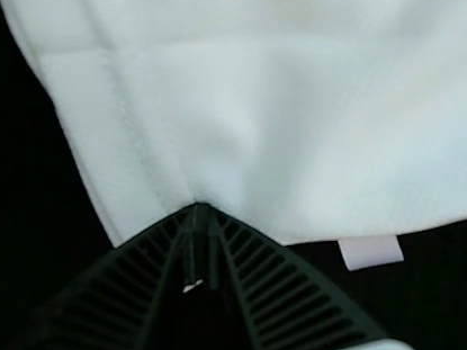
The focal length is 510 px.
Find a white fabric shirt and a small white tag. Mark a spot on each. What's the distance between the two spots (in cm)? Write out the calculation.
White fabric shirt: at (348, 52), depth: about 14.7 cm
Small white tag: at (364, 252), depth: about 15.7 cm
Difference in the image plane: about 6.0 cm
Depth difference = 15.7 - 14.7 = 1.0 cm
Straight-line distance = sqrt(difference in the image plane^2 + depth difference^2) = sqrt(6.0^2 + 1.0^2) = 6.1 cm
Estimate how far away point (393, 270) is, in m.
0.154
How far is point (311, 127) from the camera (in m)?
0.148
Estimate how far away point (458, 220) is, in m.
0.154
